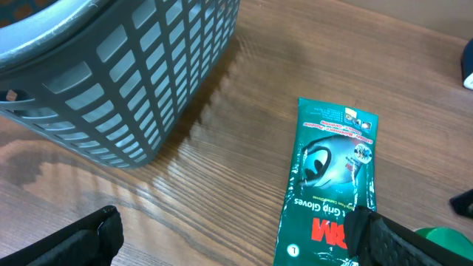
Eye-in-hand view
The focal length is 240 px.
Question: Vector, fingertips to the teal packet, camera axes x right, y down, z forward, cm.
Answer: 13.9, 4.0, 25.9

